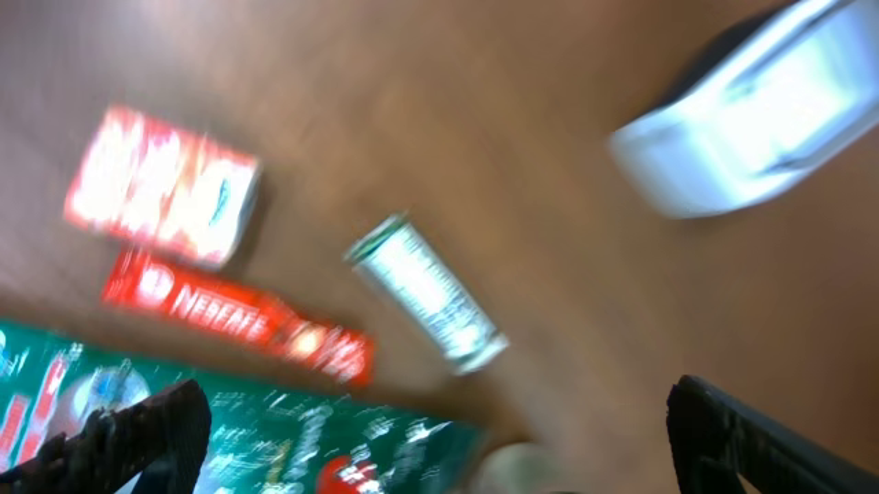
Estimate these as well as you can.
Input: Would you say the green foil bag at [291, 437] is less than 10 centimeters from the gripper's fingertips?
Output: no
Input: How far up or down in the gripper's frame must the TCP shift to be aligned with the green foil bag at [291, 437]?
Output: down: 13.3 centimeters
